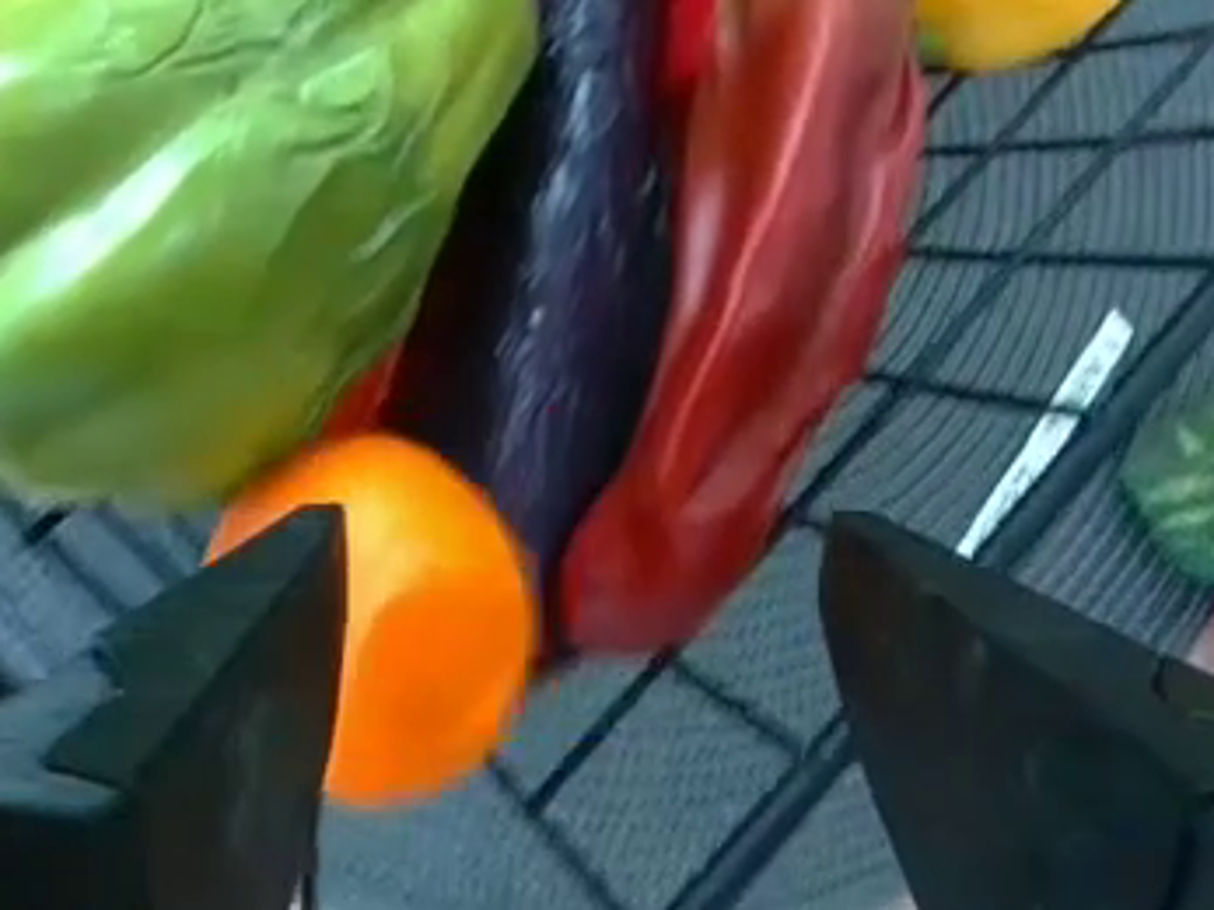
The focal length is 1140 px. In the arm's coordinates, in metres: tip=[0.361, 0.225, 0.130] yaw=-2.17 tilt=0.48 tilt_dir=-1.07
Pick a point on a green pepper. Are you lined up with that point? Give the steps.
Green pepper: pixel (166, 183)
Spot straight below the gripper: (525, 540)
Offset right in the picture: about -0.042 m
Offset up in the picture: about 0.038 m
Picture right, in the arm's axes = (cos(yaw), sin(yaw)) = (cos(-2.17), sin(-2.17)) = (-0.564, -0.826)
Picture up, in the arm's axes = (-sin(yaw), cos(yaw)) = (0.826, -0.564)
Move = offset right * picture right + offset up * picture up = -0.042 * (-0.564, -0.826) + 0.038 * (0.826, -0.564) = (0.055, 0.013) m
New position = tip + move = (0.361, 0.225) + (0.055, 0.013) = (0.416, 0.238) m
Length of the move = sqrt(0.055^2 + 0.013^2) = 0.057 m
Lined up (within 0.02 m)? 0.057 >= 0.02, so no
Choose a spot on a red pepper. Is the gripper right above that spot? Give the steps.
Red pepper: pixel (757, 218)
Spot straight below the gripper: (525, 540)
Offset right in the picture: about 0.029 m
Offset up in the picture: about 0.041 m
Picture right, in the arm's axes = (cos(yaw), sin(yaw)) = (cos(-2.17), sin(-2.17)) = (-0.564, -0.826)
Picture up, in the arm's axes = (-sin(yaw), cos(yaw)) = (0.826, -0.564)
Move = offset right * picture right + offset up * picture up = 0.029 * (-0.564, -0.826) + 0.041 * (0.826, -0.564) = (0.018, -0.047) m
New position = tip + move = (0.361, 0.225) + (0.018, -0.047) = (0.379, 0.178) m
Length of the move = sqrt(0.018^2 + (-0.047)^2) = 0.050 m
Lined up (within 0.02 m)? 0.050 >= 0.02, so no
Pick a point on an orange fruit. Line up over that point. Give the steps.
Orange fruit: pixel (404, 600)
Spot straight below the gripper: (525, 540)
Offset right in the picture: about -0.015 m
Offset up in the picture: about -0.006 m
Picture right, in the arm's axes = (cos(yaw), sin(yaw)) = (cos(-2.17), sin(-2.17)) = (-0.564, -0.826)
Picture up, in the arm's axes = (-sin(yaw), cos(yaw)) = (0.826, -0.564)
Move = offset right * picture right + offset up * picture up = -0.015 * (-0.564, -0.826) + (-0.006) * (0.826, -0.564) = (0.004, 0.016) m
New position = tip + move = (0.361, 0.225) + (0.004, 0.016) = (0.365, 0.241) m
Length of the move = sqrt(0.004^2 + 0.016^2) = 0.016 m
Already lined up (within 0.02 m)? 0.016 < 0.02, so yes
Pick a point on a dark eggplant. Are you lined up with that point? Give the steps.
Dark eggplant: pixel (568, 253)
Spot straight below the gripper: (525, 540)
Offset right in the picture: about 0.012 m
Offset up in the picture: about 0.040 m
Picture right, in the arm's axes = (cos(yaw), sin(yaw)) = (cos(-2.17), sin(-2.17)) = (-0.564, -0.826)
Picture up, in the arm's axes = (-sin(yaw), cos(yaw)) = (0.826, -0.564)
Move = offset right * picture right + offset up * picture up = 0.012 * (-0.564, -0.826) + 0.040 * (0.826, -0.564) = (0.026, -0.032) m
New position = tip + move = (0.361, 0.225) + (0.026, -0.032) = (0.387, 0.193) m
Length of the move = sqrt(0.026^2 + (-0.032)^2) = 0.041 m
Lined up (within 0.02 m)? 0.041 >= 0.02, so no
